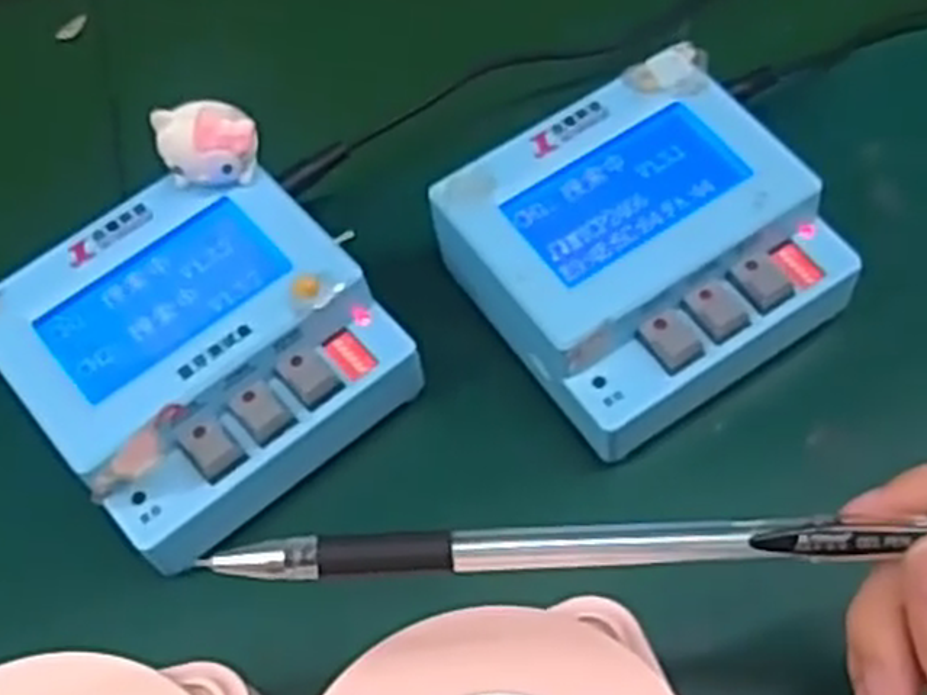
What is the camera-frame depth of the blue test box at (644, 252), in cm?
36.6
